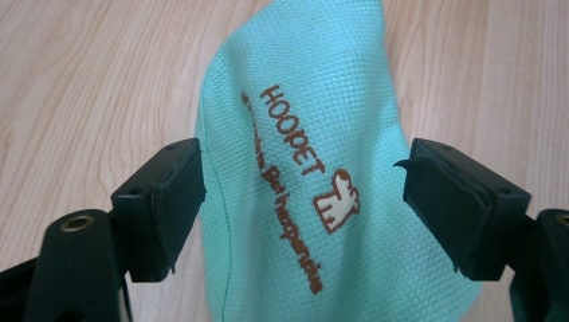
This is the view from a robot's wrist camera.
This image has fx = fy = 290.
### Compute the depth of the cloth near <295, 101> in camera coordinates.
12.9 cm

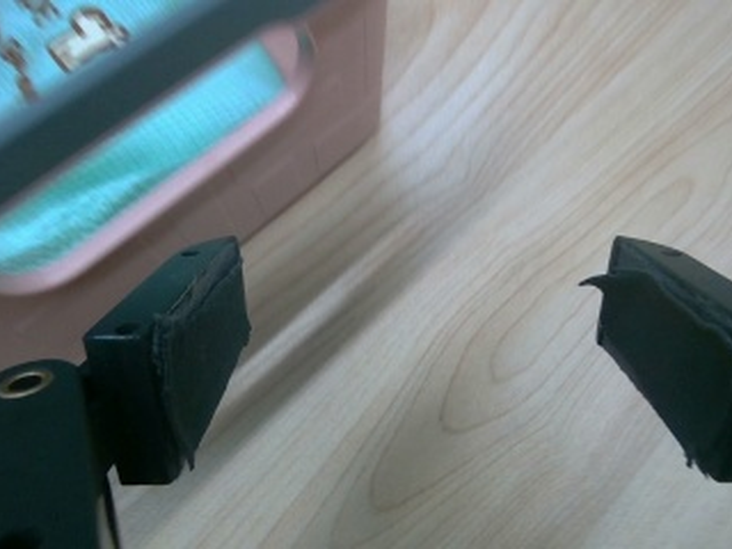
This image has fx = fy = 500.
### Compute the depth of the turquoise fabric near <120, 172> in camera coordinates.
14.8 cm

